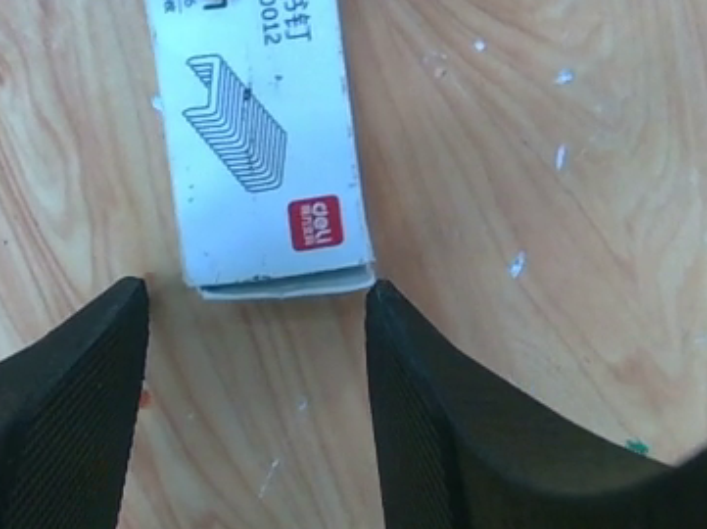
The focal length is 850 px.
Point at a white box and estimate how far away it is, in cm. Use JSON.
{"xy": [245, 46], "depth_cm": 13.2}
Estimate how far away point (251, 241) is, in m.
0.137
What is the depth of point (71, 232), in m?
0.151
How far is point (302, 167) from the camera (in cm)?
13.5
